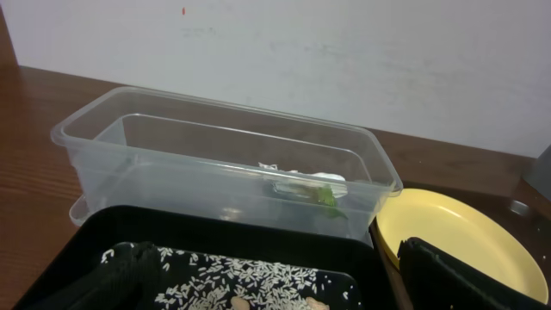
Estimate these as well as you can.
Question: How deep is the plate at pixel (424, 214) relative to the fingertips, in the gripper's pointing direction? [m] Return JSON.
Answer: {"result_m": 0.239}

Question: Would the gripper have to move left or right to meet the plate at pixel (424, 214)? Return JSON.
Answer: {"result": "right"}

